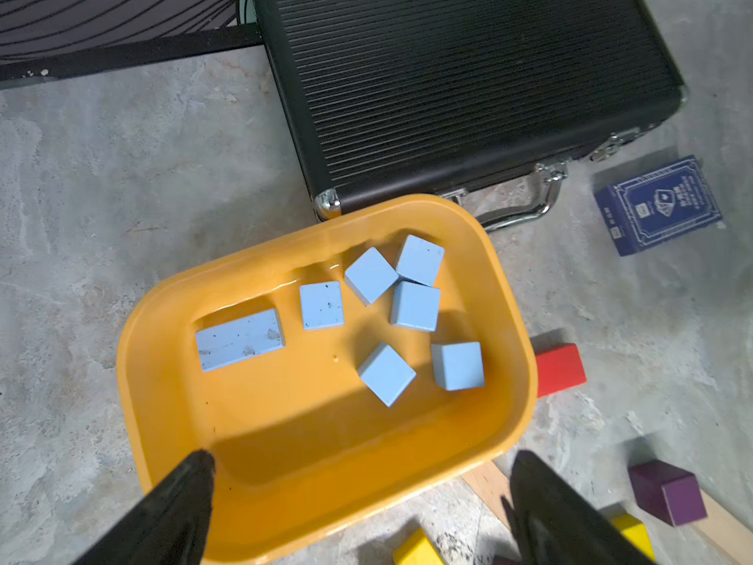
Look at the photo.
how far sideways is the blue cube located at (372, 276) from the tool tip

Right by 0.8cm.

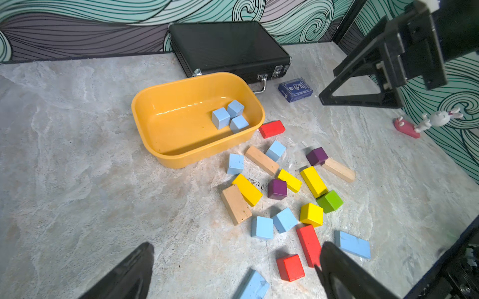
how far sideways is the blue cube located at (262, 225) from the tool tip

Right by 4.3cm.

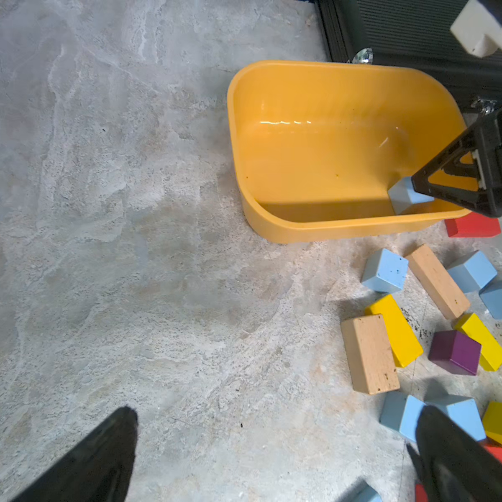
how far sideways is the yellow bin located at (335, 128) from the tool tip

Right by 7.1cm.

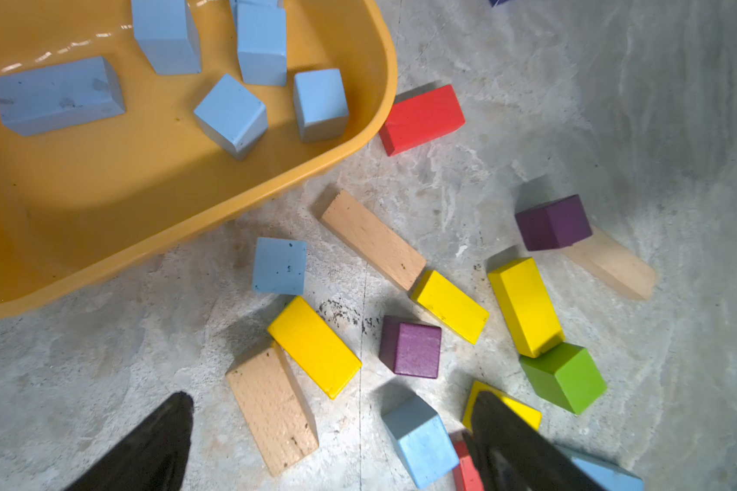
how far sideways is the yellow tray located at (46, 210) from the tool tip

Left by 17.6cm.

